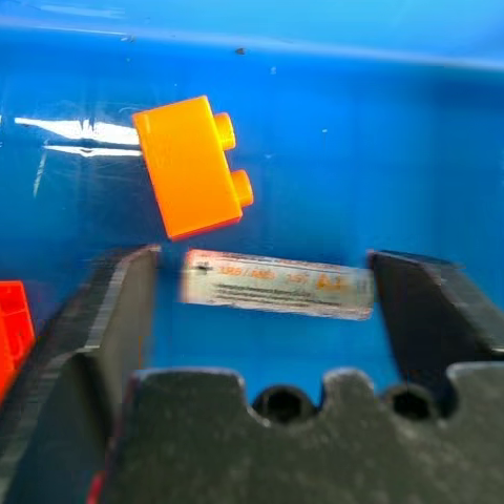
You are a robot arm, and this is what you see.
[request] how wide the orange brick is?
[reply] 18 millimeters
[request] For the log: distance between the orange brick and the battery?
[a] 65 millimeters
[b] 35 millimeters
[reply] b
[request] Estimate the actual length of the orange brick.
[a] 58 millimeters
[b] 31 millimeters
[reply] b
